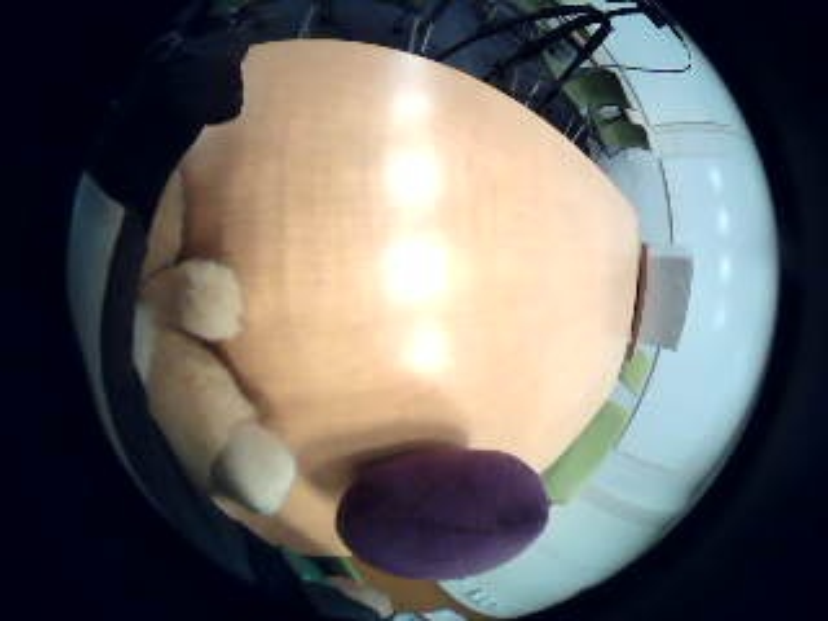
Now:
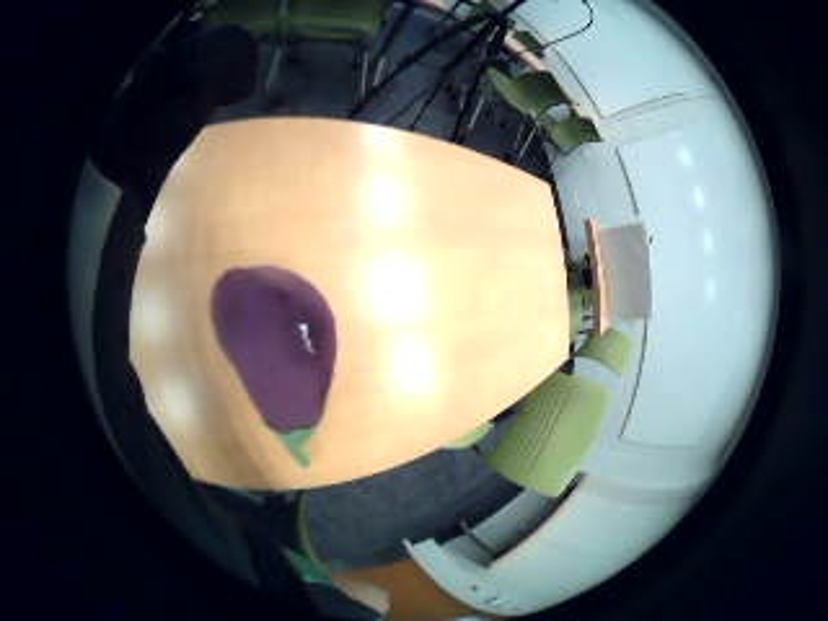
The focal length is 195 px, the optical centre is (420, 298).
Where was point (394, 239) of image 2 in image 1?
[590, 326]
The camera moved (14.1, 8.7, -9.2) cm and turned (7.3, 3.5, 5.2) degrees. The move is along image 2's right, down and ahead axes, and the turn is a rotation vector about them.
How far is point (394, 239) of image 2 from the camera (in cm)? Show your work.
Match in image 1: (590, 326)
Lens distortion: too large to triangulate
Depth ≈ 20.3 cm
